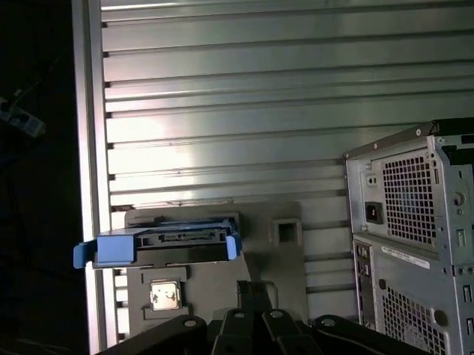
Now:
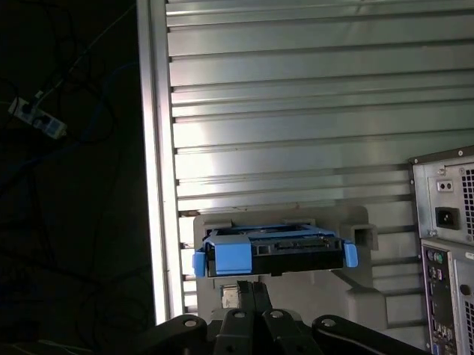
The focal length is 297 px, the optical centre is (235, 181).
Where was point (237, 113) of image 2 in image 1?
[171, 109]
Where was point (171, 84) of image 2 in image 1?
[106, 79]
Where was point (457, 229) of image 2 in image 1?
[380, 223]
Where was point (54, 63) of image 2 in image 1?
[33, 61]
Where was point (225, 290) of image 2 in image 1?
[154, 284]
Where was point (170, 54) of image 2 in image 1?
[105, 49]
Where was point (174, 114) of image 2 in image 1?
[108, 109]
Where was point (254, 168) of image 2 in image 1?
[188, 163]
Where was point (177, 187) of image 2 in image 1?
[110, 182]
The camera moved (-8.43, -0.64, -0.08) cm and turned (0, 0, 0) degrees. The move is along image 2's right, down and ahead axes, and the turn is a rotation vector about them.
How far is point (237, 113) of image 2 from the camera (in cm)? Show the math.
Match in image 1: (171, 109)
Lens distortion: small
Without the rotation = (171, 109) rotated by (0, 0, 0) degrees = (171, 109)
Parallax in x = 171 - 237 = -66 px
Pixels from centre = 171 - 235 = -64 px
Depth = (focal length * move right - pixels from centre * move ahead) / parallax = (297 * (-8.43) - (-64) * (-0.08)) / (-66) = (-2503.71 - 5.12) / (-66) = -2508.83 / (-66) = 38.0 cm
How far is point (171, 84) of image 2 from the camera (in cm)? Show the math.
Match in image 1: (106, 79)
Lens distortion: small
Without the rotation = (106, 79) rotated by (0, 0, 0) degrees = (106, 79)
Parallax in x = 106 - 171 = -65 px
Pixels from centre = 106 - 235 = -129 px
Depth = (focal length * move right - pixels from centre * move ahead) / parallax = (297 * (-8.43) - (-129) * (-0.08)) / (-65) = (-2503.71 - 10.32) / (-65) = -2514.03 / (-65) = 38.7 cm
